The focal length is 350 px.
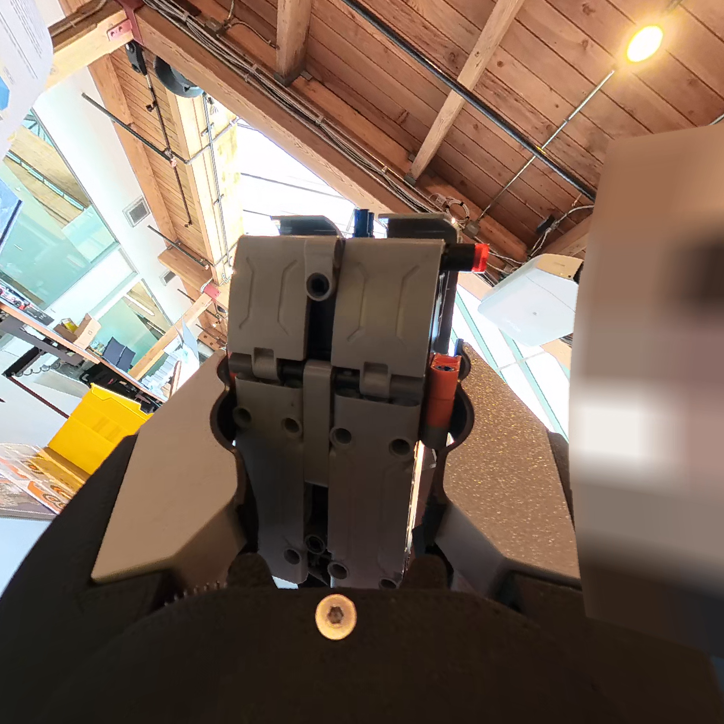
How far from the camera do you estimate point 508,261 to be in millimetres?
2880

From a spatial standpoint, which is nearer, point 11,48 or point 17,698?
point 17,698

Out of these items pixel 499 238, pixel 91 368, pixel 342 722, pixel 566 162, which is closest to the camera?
pixel 342 722

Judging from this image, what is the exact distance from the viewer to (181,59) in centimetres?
268.0

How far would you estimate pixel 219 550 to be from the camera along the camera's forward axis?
6.6 centimetres

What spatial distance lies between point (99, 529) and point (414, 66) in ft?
10.249

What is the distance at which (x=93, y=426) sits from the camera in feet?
1.590

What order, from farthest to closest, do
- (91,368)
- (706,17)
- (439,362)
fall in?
(91,368) > (706,17) > (439,362)

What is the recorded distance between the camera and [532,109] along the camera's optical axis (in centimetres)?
228.5

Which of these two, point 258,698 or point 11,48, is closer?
point 258,698

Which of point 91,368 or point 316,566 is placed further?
point 91,368

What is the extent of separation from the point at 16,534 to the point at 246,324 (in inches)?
12.90

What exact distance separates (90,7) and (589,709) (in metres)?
4.046

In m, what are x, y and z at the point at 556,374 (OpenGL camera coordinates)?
(2.435, -0.189, -4.515)

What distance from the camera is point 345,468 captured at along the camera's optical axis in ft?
0.325

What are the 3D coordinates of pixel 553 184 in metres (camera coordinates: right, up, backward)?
(1.333, 1.231, -2.563)

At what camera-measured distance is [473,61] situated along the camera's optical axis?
6.592 ft

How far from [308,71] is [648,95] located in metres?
2.328

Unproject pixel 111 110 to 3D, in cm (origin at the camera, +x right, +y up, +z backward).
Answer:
(-310.0, 307.2, -426.3)

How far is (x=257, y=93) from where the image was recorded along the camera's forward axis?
8.859 feet

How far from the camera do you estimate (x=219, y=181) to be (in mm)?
4858

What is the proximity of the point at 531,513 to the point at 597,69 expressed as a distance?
2776 mm

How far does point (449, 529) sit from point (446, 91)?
3062mm
